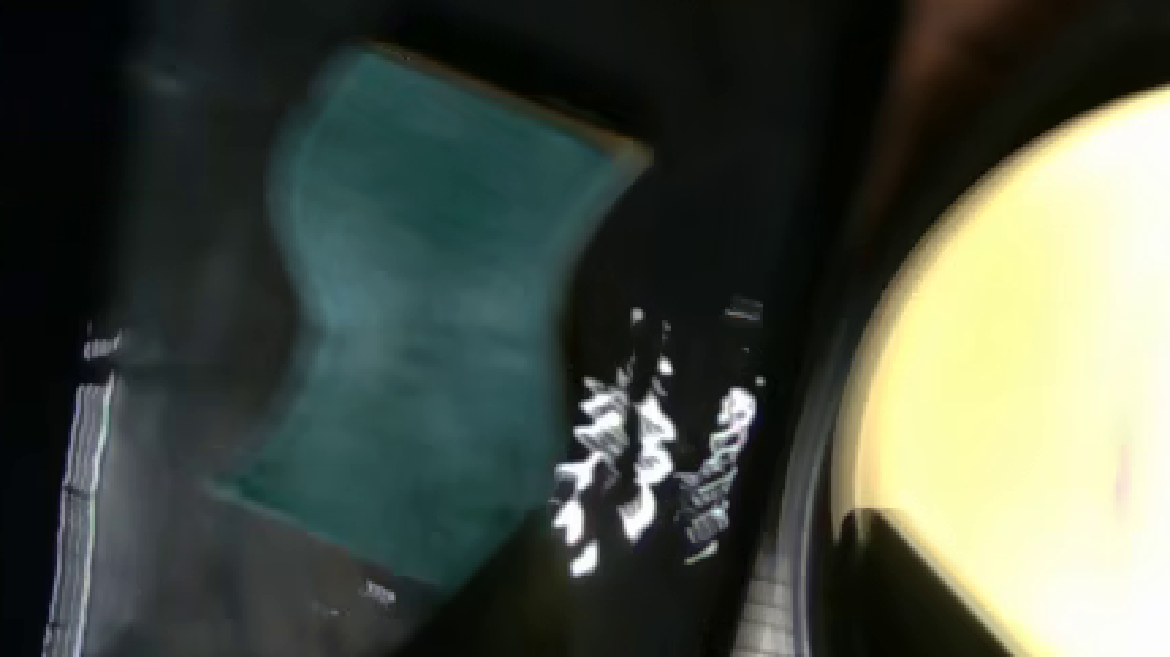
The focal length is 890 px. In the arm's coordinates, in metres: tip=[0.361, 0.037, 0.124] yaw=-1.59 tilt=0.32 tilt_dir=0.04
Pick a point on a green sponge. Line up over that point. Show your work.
Green sponge: at (446, 188)
Spot straight below the gripper: (709, 299)
Offset right in the picture ≈ -0.060 m
Offset up in the picture ≈ 0.030 m
Picture right, in the arm's axes = (cos(yaw), sin(yaw)) = (cos(-1.59), sin(-1.59)) = (-0.019, -1.000)
Picture up, in the arm's axes = (-sin(yaw), cos(yaw)) = (1.000, -0.019)
Move = offset right × picture right + offset up × picture up = -0.060 × (-0.019, -1.000) + 0.030 × (1.000, -0.019) = (0.031, 0.059) m
Goal = tip + move = (0.361, 0.037) + (0.031, 0.059) = (0.392, 0.096) m
Length of the move = √(0.031² + 0.059²) = 0.067 m
Lined up already (within 0.02 m)? 0.067 ≥ 0.02, so no
